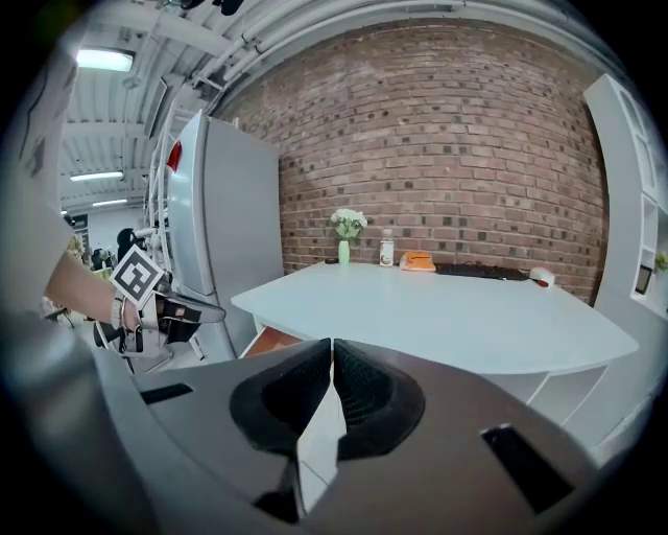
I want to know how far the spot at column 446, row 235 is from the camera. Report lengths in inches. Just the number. 25.7
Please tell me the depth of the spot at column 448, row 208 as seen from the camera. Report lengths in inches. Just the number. 24.4
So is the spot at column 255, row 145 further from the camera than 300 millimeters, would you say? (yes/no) yes
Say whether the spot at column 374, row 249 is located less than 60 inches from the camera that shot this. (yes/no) yes
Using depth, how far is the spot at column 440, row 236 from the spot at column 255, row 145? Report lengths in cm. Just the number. 108.9
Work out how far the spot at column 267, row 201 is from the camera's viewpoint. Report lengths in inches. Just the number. 34.2
